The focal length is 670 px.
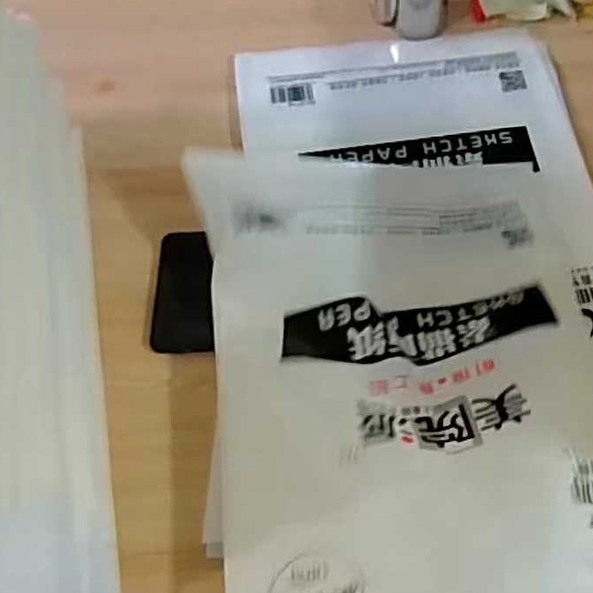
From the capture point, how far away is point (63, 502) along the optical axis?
532 mm

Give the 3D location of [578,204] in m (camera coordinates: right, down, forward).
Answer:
(0.327, -0.106, 0.753)

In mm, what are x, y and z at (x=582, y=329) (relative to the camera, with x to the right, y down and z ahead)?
(288, 32, 639)

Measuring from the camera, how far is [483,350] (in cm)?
62.0

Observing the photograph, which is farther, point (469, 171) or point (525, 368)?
point (469, 171)

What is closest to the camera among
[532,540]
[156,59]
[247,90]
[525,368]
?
[532,540]

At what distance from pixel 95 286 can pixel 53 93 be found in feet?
0.712

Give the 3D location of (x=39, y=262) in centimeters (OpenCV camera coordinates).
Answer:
(-21.3, -2.2, 66.5)

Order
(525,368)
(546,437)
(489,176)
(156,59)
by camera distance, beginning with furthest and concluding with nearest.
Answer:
(156,59)
(489,176)
(525,368)
(546,437)

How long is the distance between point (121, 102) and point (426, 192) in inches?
17.09

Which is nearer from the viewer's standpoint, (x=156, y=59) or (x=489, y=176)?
(x=489, y=176)

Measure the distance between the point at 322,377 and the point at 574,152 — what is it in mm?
444

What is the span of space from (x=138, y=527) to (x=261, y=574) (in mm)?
148

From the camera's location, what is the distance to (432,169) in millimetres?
821

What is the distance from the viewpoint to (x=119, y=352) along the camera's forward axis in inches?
28.97

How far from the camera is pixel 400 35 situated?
3.172 feet

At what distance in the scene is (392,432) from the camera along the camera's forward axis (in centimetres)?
55.5

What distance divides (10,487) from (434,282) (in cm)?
41.4

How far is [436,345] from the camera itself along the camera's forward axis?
649 mm

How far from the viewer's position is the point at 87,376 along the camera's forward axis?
69.6cm

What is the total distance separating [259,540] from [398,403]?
0.167 metres

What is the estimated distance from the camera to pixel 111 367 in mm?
727
